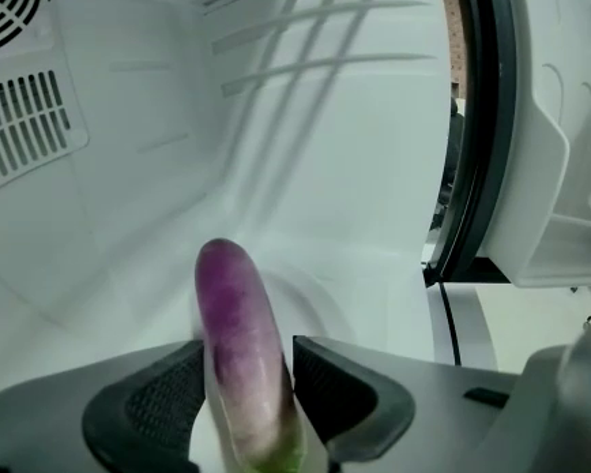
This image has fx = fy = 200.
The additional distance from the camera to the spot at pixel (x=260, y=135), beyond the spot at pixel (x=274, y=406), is 0.11 m.
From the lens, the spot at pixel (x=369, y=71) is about 0.13 m away.
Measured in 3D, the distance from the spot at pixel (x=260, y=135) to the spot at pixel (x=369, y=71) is 0.11 m.
